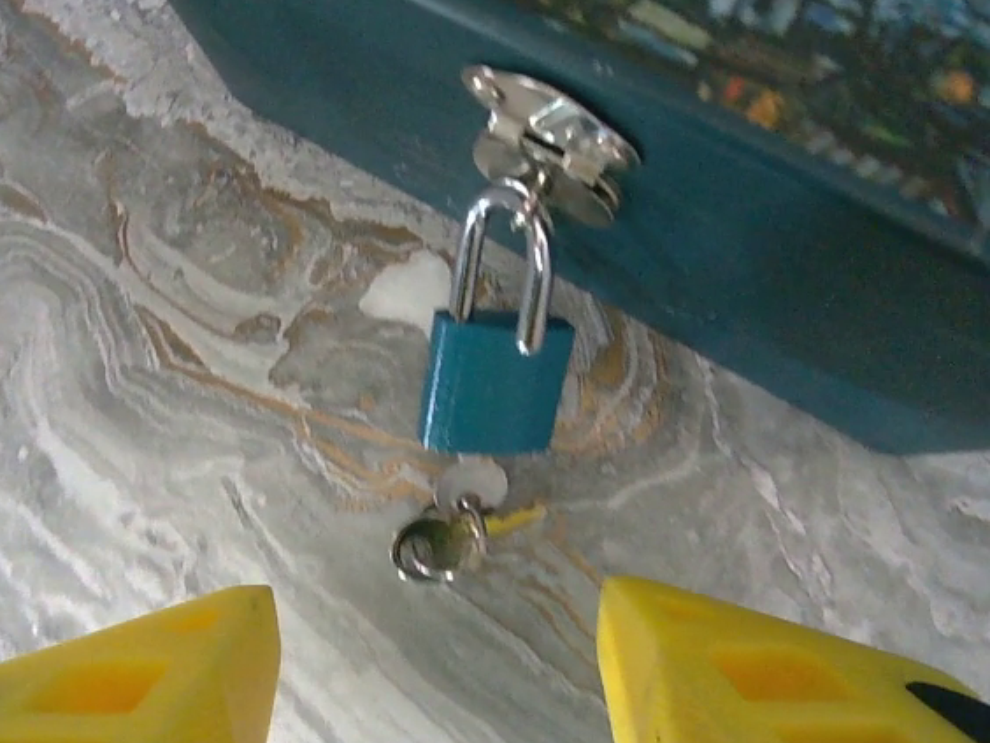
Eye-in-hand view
remaining TCP advance to the blue padlock (centimeters)?
approximately 3.4 cm
how to center the jaws on the blue padlock? left or right, up or down, how much
[centimeters]
right 1.0 cm; up 2.2 cm
